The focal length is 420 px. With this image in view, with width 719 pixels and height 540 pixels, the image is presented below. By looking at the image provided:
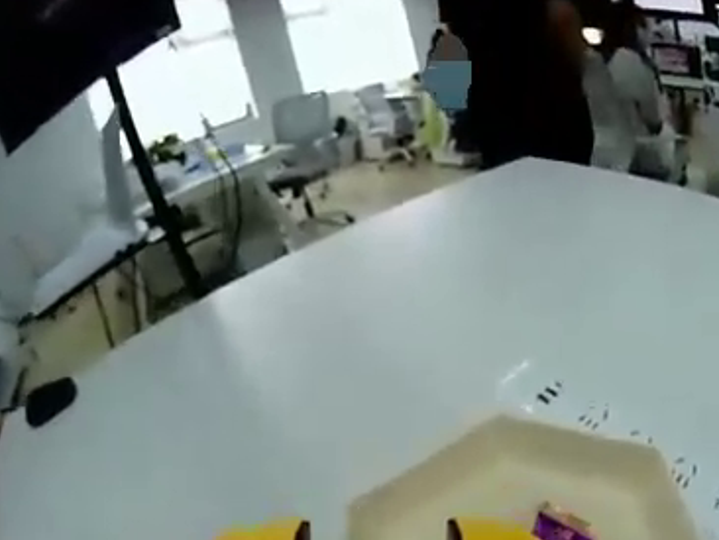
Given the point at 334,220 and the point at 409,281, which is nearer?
the point at 409,281

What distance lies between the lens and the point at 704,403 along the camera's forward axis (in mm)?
229

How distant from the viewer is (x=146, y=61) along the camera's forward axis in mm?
3735

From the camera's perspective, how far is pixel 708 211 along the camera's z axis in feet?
1.64

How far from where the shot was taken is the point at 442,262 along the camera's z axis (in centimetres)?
53.1

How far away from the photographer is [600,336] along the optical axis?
0.33 metres

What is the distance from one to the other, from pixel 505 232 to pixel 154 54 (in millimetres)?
4687

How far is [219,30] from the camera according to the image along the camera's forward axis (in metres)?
4.03

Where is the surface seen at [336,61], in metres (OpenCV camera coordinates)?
(-0.303, -2.621, 4.752)

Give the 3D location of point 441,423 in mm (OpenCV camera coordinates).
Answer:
(62, 116, 298)

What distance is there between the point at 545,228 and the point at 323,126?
2.40m

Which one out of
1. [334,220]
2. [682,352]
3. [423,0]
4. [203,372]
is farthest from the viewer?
[423,0]

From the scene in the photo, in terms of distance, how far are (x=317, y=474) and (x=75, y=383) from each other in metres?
0.45

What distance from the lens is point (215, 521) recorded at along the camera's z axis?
25.7cm

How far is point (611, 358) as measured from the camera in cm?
30.5

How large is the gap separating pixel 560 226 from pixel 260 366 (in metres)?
0.45

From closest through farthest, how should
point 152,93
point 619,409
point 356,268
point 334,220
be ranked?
1. point 619,409
2. point 356,268
3. point 334,220
4. point 152,93

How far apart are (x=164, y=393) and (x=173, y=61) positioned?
4.65 metres

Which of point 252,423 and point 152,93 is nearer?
point 252,423

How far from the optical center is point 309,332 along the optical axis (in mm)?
457

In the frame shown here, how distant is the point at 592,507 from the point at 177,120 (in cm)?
482.4

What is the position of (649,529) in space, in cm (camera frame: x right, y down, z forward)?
(16.7, 14.3, 16.0)

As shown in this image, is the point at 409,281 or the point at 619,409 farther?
the point at 409,281
